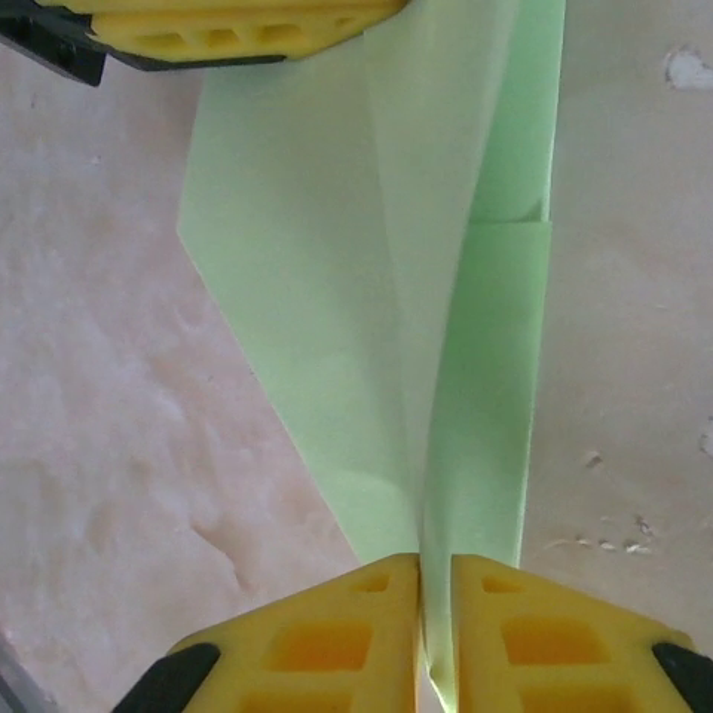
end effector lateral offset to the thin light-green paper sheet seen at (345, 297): left 1.9 centimetres
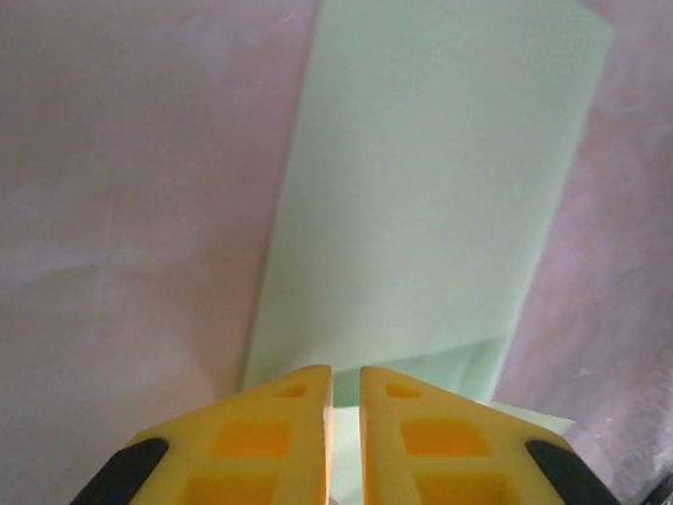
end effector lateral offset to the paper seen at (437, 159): right 2.0 centimetres
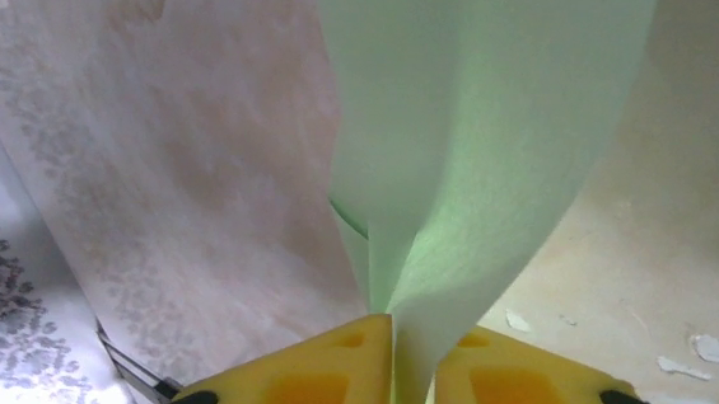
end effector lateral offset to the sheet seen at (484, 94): right 1.6 centimetres
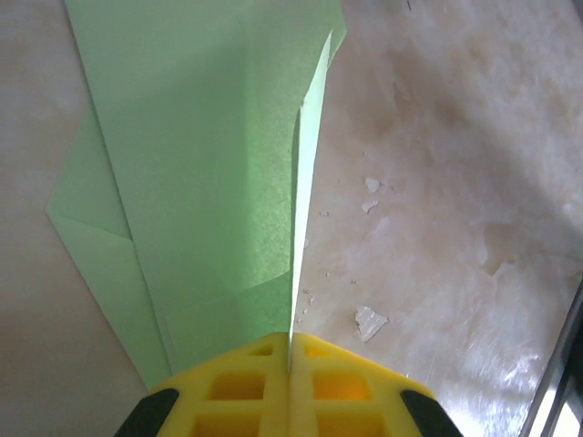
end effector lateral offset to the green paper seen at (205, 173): left 2.6 centimetres
